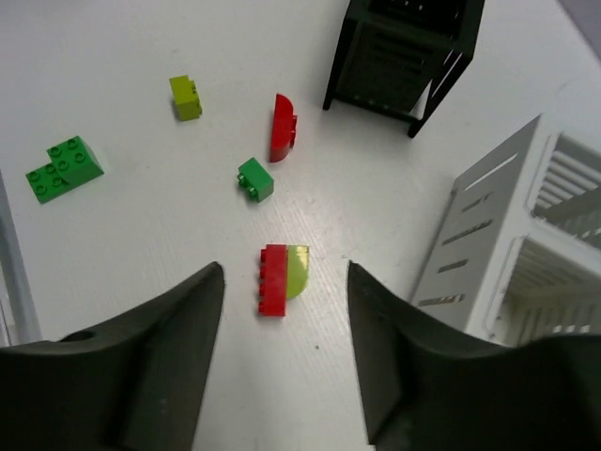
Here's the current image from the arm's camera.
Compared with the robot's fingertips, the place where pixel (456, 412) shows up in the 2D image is lower.
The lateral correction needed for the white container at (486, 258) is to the right.
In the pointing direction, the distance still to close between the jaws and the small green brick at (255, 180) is 0.175 m.
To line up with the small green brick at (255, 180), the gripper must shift left.
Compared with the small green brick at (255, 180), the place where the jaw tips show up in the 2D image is lower.
